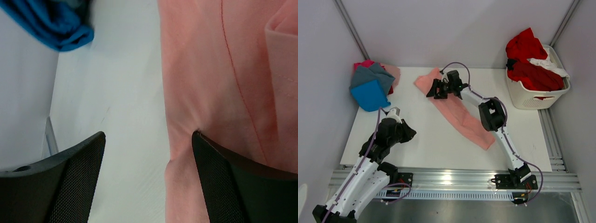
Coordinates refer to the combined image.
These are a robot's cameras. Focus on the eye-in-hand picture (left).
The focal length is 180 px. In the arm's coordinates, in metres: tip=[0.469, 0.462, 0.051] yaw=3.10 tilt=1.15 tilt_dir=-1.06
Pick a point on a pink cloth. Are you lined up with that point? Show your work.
Pink cloth: at (219, 70)
Where the gripper would land, going straight down: (172, 130)
Offset right in the image ≈ 0.047 m
Offset up in the image ≈ 0.046 m
Image right, in the arm's axes = (cos(yaw), sin(yaw)) = (cos(3.10), sin(3.10)) = (-0.999, 0.042)
Image up, in the arm's axes = (-sin(yaw), cos(yaw)) = (-0.042, -0.999)
Move = offset right · image right + offset up · image up = 0.047 · (-0.999, 0.042) + 0.046 · (-0.042, -0.999) = (-0.049, -0.044) m
New position = tip + move = (0.469, 0.462) + (-0.049, -0.044) = (0.420, 0.418) m
Distance to move = √((-0.049)² + (-0.044)²) = 0.066 m
Lined up (within 0.02 m)? 0.066 ≥ 0.02, so no
